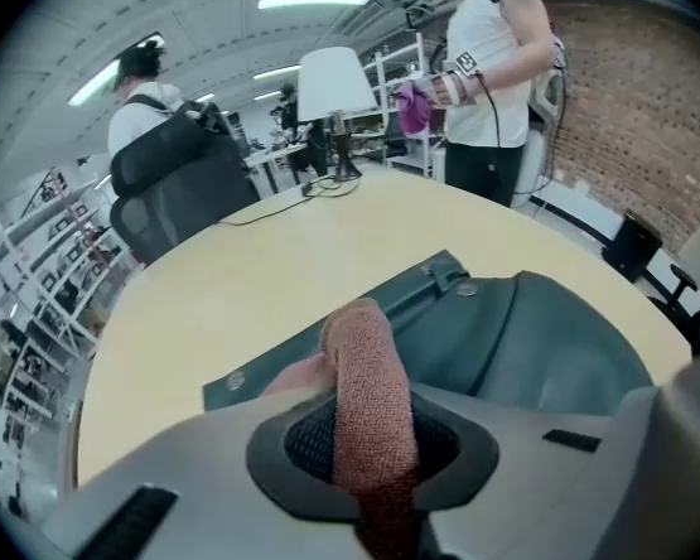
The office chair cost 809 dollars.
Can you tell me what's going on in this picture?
A gripper is holding a piece of fabric over a table with a dark green item and a lamp on it, while people stand or sit in a workshop-like room behind.
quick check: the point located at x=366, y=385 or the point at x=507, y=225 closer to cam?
The point located at x=366, y=385
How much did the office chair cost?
The office chair cost 809 dollars.
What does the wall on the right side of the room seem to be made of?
It seems to be made of brick.
